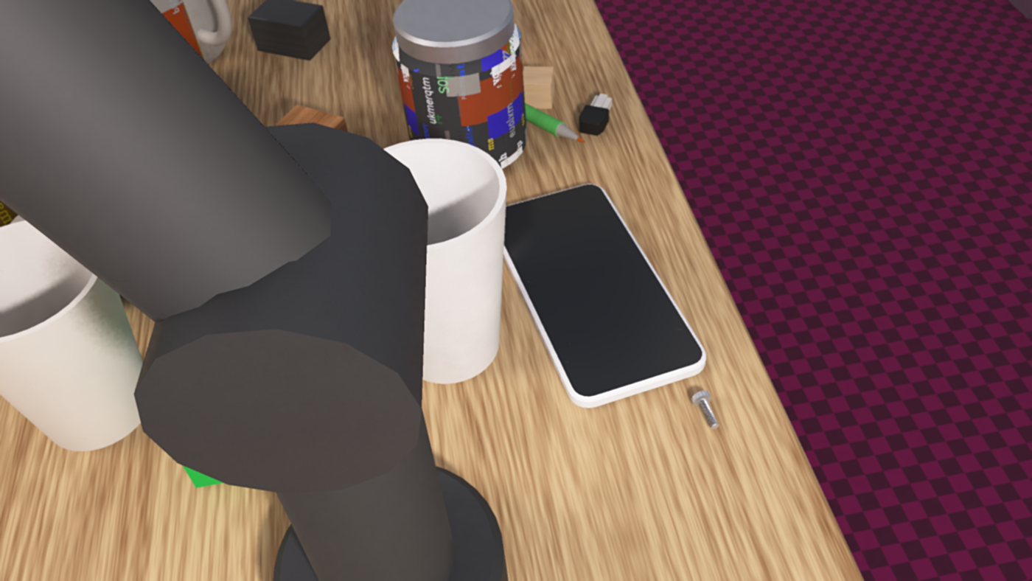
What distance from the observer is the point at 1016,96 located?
195.0 cm

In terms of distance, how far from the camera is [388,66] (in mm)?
695

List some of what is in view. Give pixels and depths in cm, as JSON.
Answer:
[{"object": "bolt", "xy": [703, 402], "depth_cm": 46.1}, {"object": "plug", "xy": [595, 116], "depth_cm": 61.8}]

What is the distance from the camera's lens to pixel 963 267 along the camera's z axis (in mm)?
1629

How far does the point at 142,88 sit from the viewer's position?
0.198m

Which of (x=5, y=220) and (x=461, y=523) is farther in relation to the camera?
(x=5, y=220)

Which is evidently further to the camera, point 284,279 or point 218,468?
point 218,468

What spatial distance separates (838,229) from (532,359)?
4.467ft

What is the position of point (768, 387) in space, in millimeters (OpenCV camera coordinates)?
(129, 50, 473)

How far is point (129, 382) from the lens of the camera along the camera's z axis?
46.2 cm

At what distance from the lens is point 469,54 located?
53.1cm

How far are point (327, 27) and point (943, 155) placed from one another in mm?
1499

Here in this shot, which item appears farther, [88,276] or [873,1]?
[873,1]

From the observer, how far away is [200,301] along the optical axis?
0.226 meters

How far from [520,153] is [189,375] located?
402 millimetres

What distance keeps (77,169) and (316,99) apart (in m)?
0.492

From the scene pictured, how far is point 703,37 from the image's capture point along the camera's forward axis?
217.5cm

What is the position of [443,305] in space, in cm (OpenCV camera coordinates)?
(-3.4, 0.7, 43.2)
